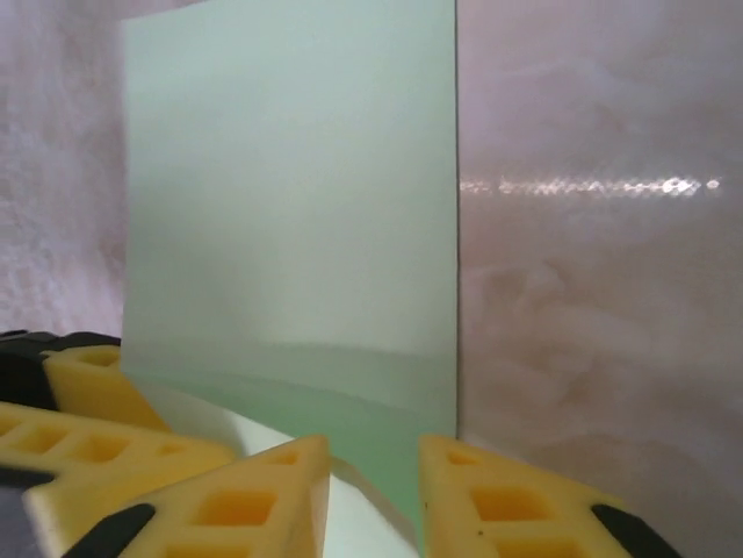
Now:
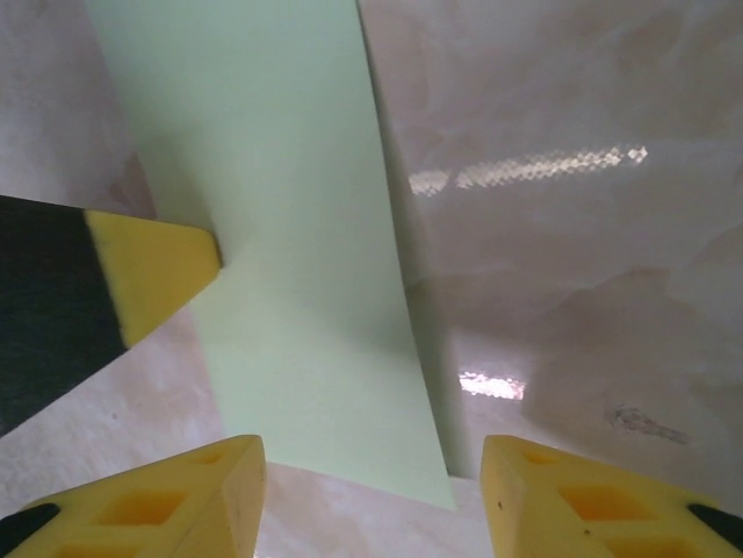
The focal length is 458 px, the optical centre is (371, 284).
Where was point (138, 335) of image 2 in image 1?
moved
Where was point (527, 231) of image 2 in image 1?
[407, 395]
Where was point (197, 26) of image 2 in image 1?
[191, 148]
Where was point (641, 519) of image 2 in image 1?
on the gripper
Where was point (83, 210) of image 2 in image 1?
moved
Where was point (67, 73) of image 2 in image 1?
[98, 145]
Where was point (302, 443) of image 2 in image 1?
hidden
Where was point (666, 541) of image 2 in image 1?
on the gripper
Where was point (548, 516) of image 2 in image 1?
on the gripper
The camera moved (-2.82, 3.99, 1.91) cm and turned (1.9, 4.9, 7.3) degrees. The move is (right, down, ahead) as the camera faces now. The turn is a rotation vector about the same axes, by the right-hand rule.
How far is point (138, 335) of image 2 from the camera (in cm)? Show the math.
Same point in image 1: it moved, so can't triangulate
Depth ~ 10.8 cm
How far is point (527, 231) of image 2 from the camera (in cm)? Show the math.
Same point in image 1: (407, 395)
Lens distortion: small
Without the rotation = (407, 395) rotated by (-1.9, -4.9, -7.3) degrees = (383, 408)
Disparity in y = 408 - 231 = 177 px
Pixels from centre = 408 - 284 = 124 px
Depth = (focal length * move down - pixels from centre * move ahead) / disparity = (458 * 3.99 - 124 * 1.91) / 177 = (1827.42 - 236.84) / 177 = 1590.58 / 177 = 9.0 cm
